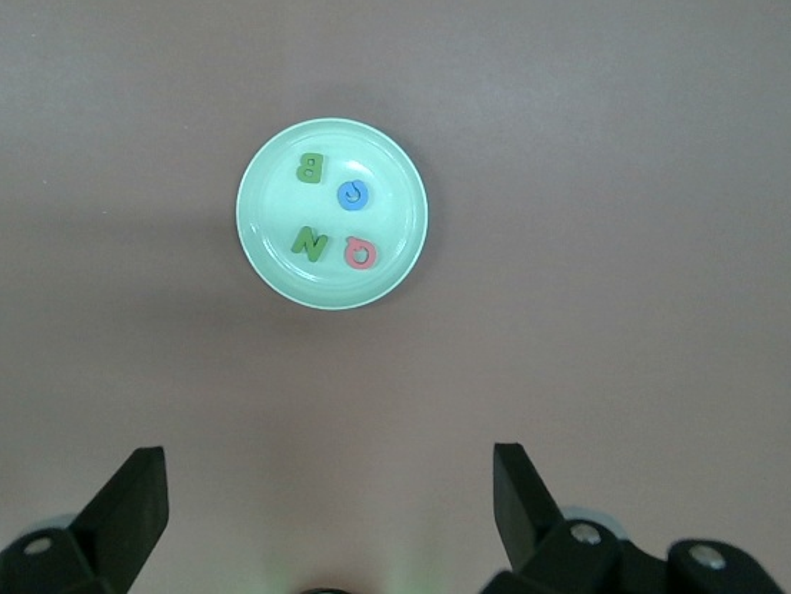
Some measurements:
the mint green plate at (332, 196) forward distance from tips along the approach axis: 43.6 cm
